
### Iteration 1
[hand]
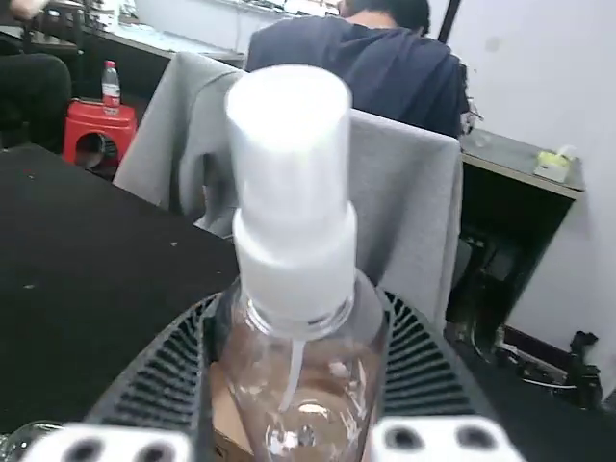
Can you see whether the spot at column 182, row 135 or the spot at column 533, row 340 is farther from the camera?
spot at column 533, row 340
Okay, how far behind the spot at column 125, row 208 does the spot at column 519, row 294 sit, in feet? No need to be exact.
3
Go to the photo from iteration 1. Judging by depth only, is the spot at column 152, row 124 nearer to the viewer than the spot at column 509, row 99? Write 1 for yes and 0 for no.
1

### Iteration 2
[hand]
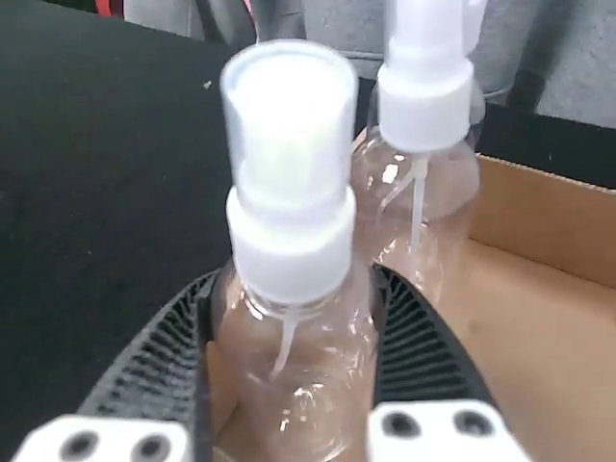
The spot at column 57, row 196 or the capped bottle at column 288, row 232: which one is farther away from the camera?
spot at column 57, row 196

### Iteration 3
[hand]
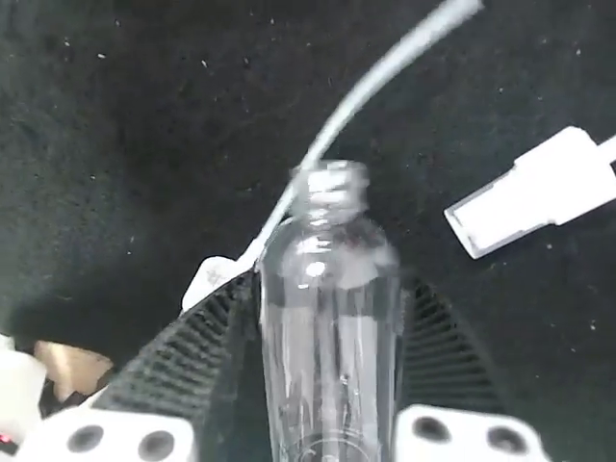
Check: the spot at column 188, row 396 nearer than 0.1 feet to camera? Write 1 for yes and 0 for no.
0

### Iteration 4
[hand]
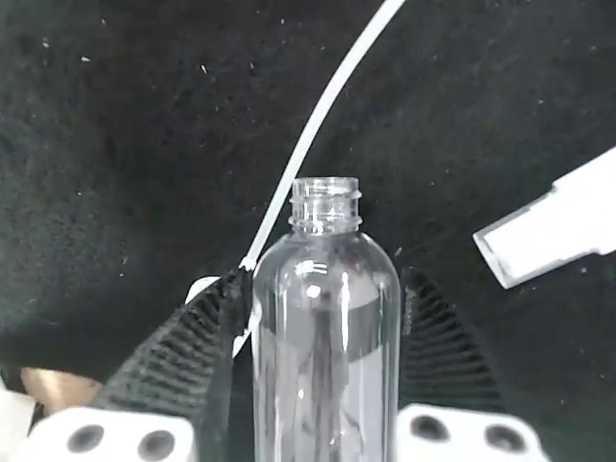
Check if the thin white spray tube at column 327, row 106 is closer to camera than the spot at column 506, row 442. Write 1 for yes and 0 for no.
0
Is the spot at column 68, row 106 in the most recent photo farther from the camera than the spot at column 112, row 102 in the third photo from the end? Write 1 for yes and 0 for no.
0
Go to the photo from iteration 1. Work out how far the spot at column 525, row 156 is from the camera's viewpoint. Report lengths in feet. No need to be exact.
5
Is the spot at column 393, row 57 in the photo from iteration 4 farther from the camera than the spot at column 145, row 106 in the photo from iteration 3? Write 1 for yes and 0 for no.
0
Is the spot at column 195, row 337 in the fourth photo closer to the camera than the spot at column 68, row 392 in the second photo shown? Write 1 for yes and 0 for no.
1
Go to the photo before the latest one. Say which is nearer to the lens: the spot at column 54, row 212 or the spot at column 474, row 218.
spot at column 474, row 218
